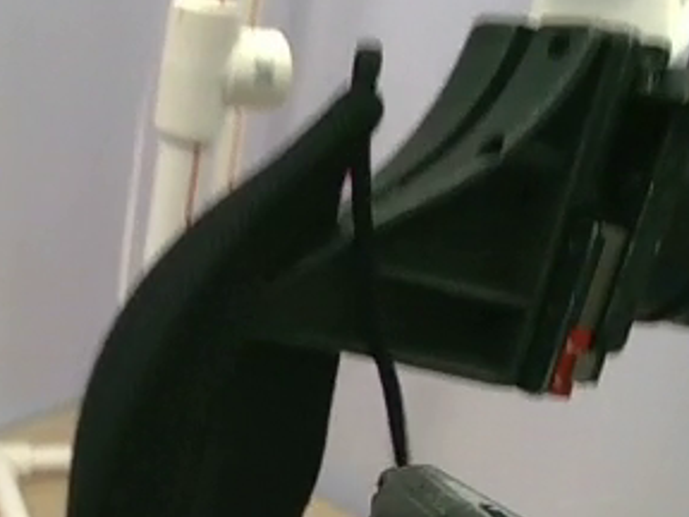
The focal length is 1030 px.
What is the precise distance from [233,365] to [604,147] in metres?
0.12

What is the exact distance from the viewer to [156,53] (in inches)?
43.37

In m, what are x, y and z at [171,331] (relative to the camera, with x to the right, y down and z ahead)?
(-0.037, 0.015, 0.215)

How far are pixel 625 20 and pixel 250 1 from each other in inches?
23.68

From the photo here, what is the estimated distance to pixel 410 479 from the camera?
0.14m

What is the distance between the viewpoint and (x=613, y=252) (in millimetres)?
295

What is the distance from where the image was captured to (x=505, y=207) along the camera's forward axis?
0.956 feet

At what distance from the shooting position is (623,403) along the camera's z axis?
89.3 cm

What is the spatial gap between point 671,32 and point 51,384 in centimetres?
91.5

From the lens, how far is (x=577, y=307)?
11.52 inches

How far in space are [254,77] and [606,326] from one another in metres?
0.24

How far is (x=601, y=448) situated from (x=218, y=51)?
0.57 m

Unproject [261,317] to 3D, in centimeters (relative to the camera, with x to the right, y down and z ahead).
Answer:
(-2.2, 1.5, 26.5)

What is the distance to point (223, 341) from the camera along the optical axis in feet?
0.78

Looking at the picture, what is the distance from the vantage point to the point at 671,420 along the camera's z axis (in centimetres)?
87.6

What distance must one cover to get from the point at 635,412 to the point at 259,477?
0.66 metres

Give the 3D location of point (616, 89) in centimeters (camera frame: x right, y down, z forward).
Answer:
(6.8, -4.3, 29.0)

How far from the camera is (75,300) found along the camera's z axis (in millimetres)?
1095
